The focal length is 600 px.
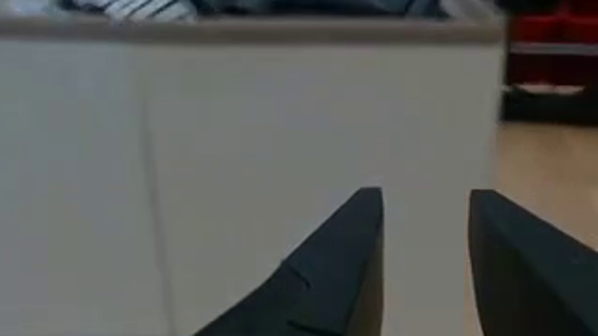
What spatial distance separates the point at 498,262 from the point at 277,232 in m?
0.15

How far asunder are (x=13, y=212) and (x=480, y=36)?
0.634 ft

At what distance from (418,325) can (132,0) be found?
19.3 cm

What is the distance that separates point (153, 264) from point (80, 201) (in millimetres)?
37

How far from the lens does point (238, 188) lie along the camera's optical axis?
0.742 feet

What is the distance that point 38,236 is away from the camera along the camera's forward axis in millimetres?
259

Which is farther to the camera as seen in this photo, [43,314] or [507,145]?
[507,145]

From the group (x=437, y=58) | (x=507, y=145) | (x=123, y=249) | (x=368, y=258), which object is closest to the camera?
(x=368, y=258)

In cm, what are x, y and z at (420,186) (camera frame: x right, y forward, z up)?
(4.7, 22.7, -0.7)

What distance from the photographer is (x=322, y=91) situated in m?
0.20

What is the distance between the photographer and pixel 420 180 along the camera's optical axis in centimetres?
22.5

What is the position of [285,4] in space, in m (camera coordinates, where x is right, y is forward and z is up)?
(-0.006, 0.288, 0.079)

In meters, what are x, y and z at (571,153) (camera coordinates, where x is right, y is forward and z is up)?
(0.292, 0.615, 0.015)

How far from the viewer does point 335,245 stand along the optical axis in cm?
8.2

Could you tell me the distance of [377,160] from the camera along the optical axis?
218mm

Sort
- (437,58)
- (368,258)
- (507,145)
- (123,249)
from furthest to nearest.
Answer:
(507,145), (123,249), (437,58), (368,258)

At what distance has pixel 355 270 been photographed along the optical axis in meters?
0.07

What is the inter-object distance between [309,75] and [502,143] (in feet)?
1.64

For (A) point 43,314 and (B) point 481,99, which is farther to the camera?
(A) point 43,314

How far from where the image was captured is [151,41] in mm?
210

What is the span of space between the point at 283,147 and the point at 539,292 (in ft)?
0.49

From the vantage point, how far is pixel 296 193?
22.4 cm

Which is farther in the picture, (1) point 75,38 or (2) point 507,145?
(2) point 507,145
